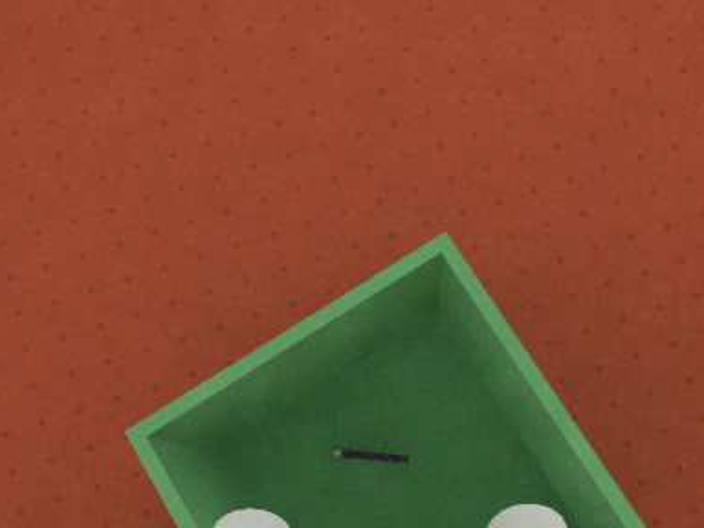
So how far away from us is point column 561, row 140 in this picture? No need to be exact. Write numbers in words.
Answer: twenty-nine centimetres
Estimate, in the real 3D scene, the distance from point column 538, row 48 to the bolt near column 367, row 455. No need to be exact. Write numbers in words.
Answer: fourteen centimetres
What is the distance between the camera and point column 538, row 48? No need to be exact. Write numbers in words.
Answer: thirty centimetres
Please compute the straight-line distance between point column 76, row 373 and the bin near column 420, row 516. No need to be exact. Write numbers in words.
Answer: twelve centimetres
